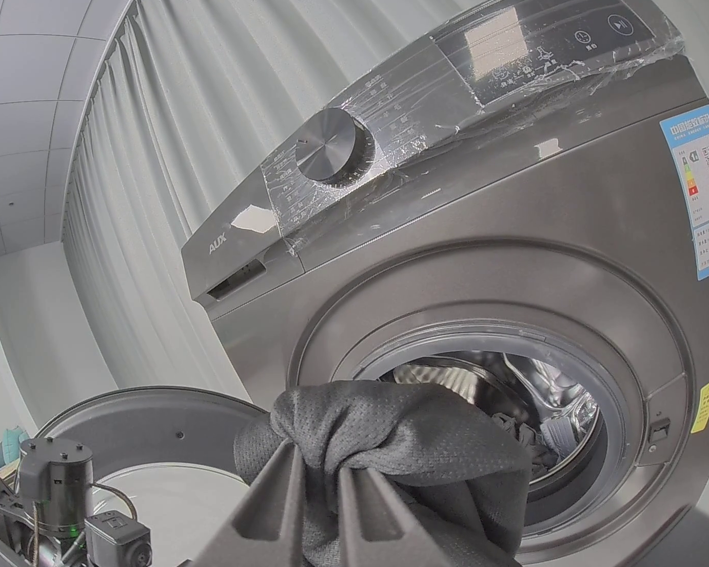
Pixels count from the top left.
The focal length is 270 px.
In the real scene, the point at column 373, row 250 and the point at column 491, row 151 are separated by 11.3 centimeters, point to point.
Of the point at column 95, row 136 and the point at column 491, row 151, the camera is closer to the point at column 491, row 151.
The photo places the point at column 359, row 290 at a depth of 24.7 centimeters.
The photo places the point at column 373, row 250 at a depth of 21.8 centimeters.
Between the point at column 107, row 161 and the point at column 152, row 128, the one that comes first in depth is the point at column 152, row 128.
